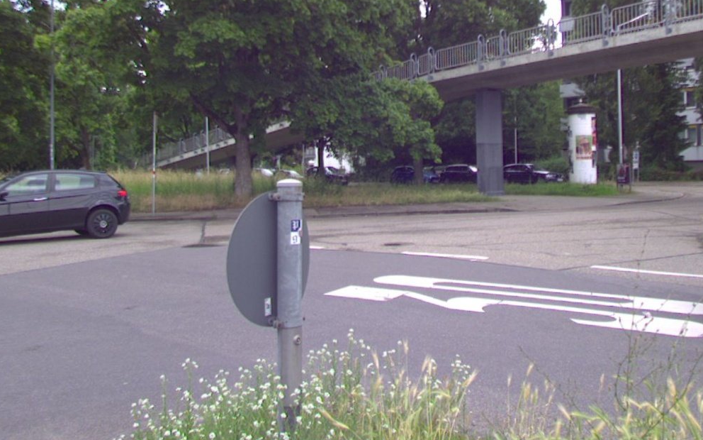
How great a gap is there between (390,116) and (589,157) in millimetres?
15284

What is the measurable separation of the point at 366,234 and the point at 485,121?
52.2ft

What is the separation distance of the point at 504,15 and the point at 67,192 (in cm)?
2455

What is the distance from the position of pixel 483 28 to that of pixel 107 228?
24.5 metres

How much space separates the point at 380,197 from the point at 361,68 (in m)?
4.73

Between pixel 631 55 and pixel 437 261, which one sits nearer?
pixel 437 261

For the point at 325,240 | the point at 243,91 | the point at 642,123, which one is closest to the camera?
the point at 325,240

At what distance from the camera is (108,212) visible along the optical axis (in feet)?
49.3

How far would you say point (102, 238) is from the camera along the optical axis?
14817 millimetres

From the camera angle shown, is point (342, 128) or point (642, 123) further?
point (642, 123)

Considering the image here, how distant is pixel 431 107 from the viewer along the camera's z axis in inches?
1068

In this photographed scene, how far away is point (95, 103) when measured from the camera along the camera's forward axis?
4967cm

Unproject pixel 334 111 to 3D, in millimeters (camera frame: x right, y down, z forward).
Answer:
(-571, -3527, 23443)

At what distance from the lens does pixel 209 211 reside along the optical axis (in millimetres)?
24202

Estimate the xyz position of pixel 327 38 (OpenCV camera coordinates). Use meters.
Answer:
(-0.69, -5.12, 20.22)

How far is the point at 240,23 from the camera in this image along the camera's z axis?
2020cm

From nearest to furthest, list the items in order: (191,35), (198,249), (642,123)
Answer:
(198,249) → (191,35) → (642,123)

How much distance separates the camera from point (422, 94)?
2659 cm

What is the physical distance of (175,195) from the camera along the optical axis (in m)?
27.7

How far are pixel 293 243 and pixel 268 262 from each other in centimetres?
274

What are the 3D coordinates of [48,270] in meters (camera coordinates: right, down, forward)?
(-4.39, 0.69, 10.47)

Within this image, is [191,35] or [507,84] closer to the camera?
[191,35]

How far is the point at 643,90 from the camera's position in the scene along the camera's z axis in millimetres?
46666
